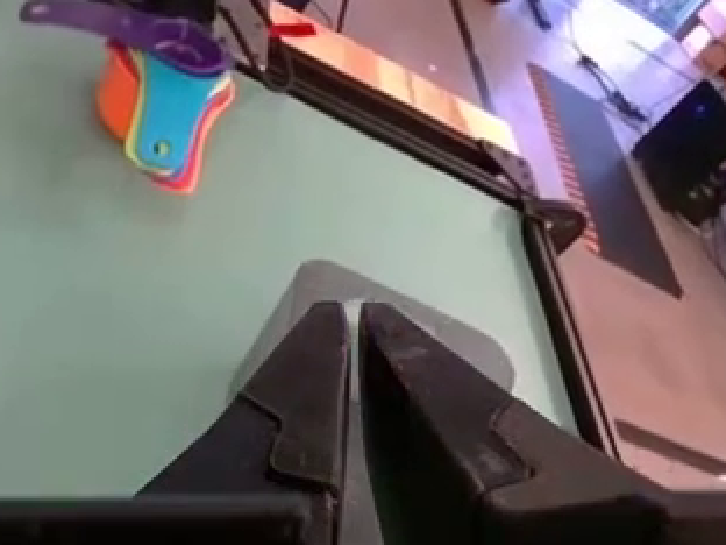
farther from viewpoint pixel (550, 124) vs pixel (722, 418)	pixel (550, 124)
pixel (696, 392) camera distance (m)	2.43
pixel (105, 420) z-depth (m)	0.36
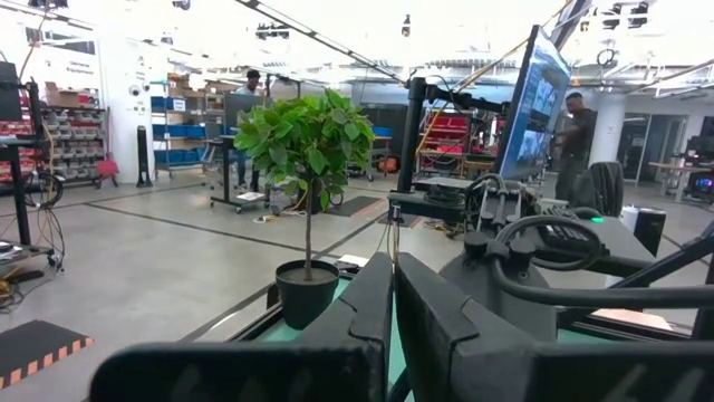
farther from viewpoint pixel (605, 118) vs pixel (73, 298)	pixel (605, 118)
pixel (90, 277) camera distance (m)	2.85
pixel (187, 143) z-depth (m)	6.18
